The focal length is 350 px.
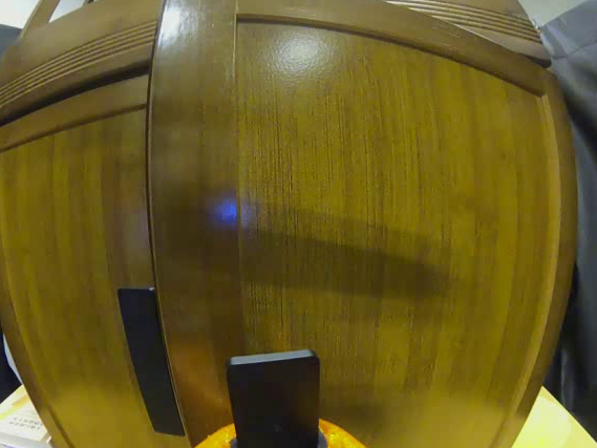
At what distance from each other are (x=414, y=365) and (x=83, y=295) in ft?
0.90

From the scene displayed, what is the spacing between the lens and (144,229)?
0.23 metres

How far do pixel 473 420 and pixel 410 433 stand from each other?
58 millimetres

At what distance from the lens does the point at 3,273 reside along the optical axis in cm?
25.5

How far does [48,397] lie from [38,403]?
40mm

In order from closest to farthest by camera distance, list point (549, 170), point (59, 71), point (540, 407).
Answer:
point (549, 170) < point (59, 71) < point (540, 407)

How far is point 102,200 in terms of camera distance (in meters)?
0.23

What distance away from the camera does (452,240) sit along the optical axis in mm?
186

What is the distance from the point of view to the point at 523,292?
19.2cm

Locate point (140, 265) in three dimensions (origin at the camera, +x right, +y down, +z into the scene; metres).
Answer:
(-0.119, 0.032, 0.232)

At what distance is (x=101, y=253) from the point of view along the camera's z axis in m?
0.24

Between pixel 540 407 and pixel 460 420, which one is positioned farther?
pixel 540 407

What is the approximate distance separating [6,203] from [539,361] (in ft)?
1.69

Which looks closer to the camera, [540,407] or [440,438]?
[440,438]

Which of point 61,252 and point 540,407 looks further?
point 540,407

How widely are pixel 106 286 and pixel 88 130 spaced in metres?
0.15

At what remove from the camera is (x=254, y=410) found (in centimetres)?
9.5

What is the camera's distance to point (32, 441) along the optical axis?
0.28 metres

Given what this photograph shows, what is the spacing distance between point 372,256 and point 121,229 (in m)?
0.18

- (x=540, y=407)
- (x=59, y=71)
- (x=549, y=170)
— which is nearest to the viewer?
(x=549, y=170)

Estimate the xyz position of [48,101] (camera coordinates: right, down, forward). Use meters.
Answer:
(-0.228, -0.147, 0.232)

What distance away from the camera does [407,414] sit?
0.20 m

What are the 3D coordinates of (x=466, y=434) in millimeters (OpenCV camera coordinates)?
(150, 194, 206)
